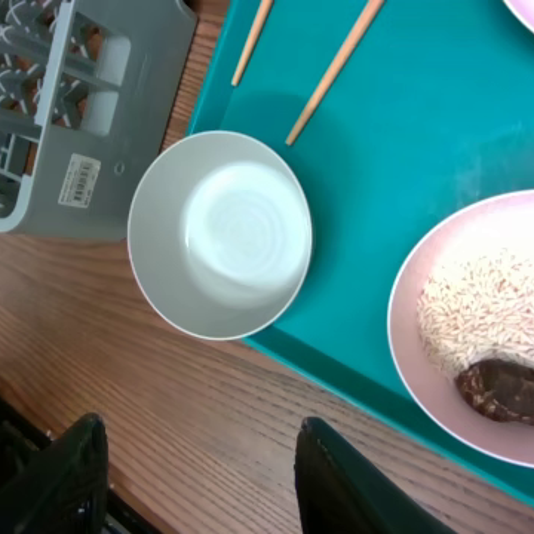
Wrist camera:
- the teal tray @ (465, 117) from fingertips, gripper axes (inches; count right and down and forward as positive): (+5.5, -1.5, +7.5)
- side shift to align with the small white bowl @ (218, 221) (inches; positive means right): +0.5
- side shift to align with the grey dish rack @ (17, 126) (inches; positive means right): -4.8
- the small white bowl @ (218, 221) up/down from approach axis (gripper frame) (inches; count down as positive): +1.4
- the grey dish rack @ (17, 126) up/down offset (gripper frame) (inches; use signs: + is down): -0.9
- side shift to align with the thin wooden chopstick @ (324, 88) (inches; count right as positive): +2.8
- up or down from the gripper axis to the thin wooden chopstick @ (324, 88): up
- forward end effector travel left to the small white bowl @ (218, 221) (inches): 9.2
